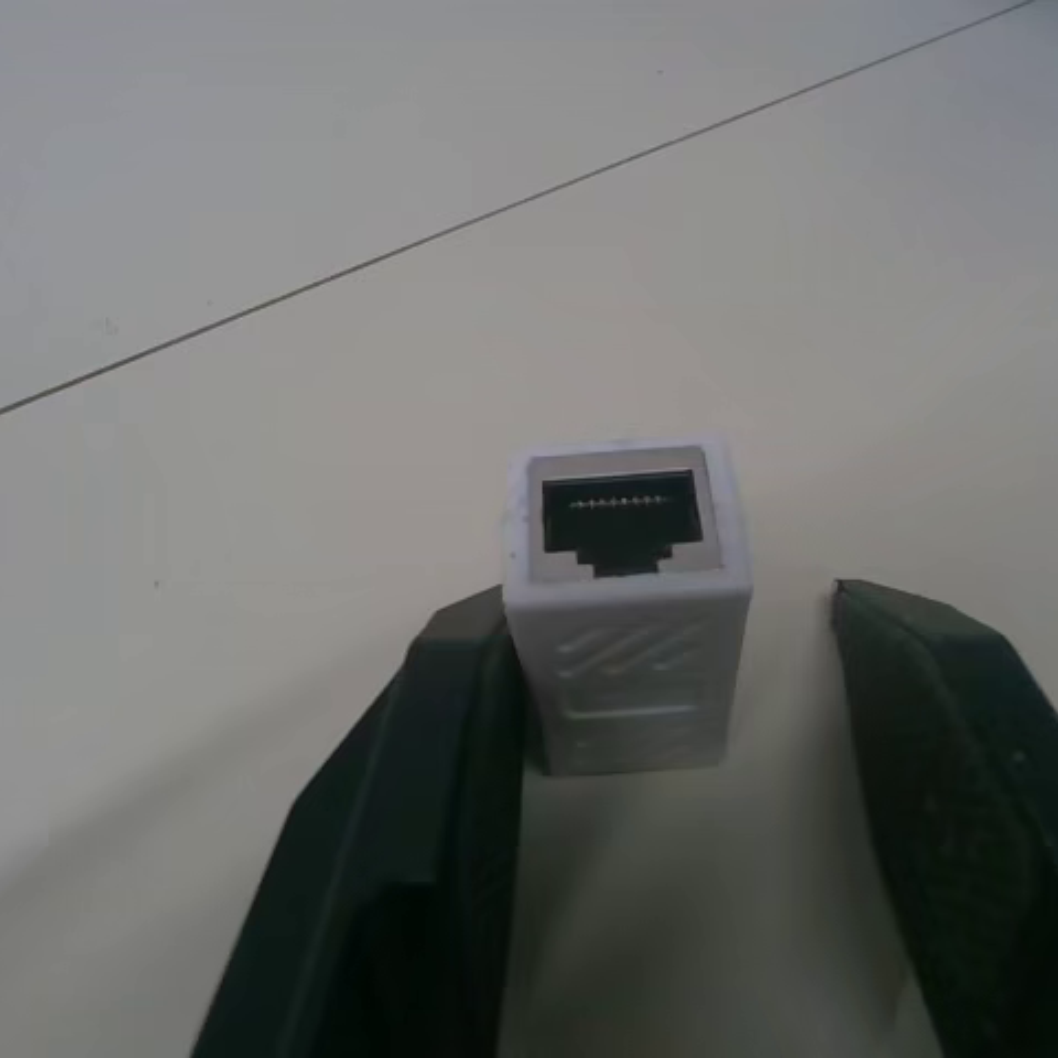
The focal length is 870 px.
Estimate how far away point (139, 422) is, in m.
0.127
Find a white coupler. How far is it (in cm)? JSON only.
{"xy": [627, 600], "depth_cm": 7.4}
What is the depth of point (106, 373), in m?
0.133
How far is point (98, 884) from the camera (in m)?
0.085
